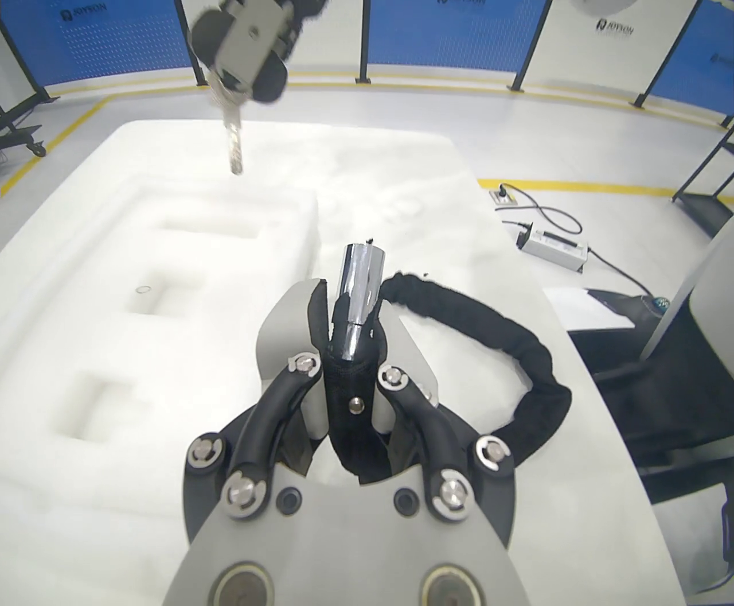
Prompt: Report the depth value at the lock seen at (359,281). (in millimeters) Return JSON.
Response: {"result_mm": 122}

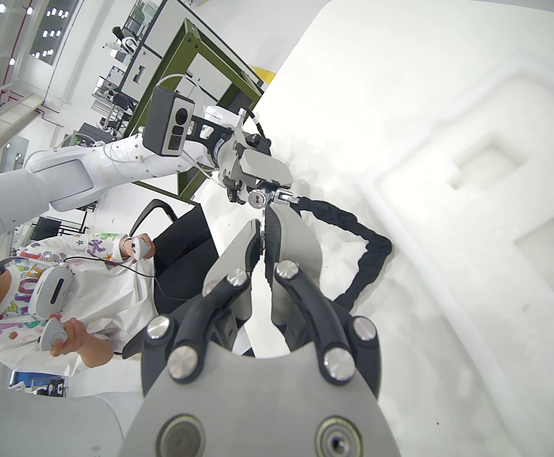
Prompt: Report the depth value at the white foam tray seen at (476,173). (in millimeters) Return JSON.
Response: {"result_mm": 179}

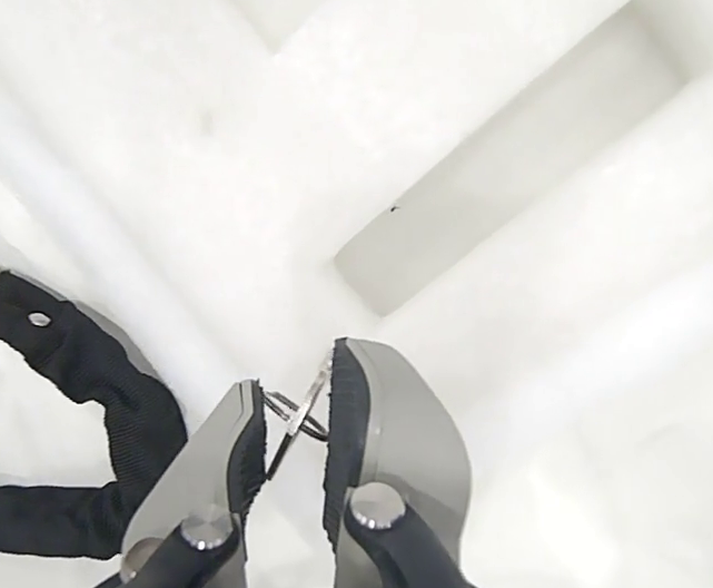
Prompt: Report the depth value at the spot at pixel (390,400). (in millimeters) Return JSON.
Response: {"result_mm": 99}

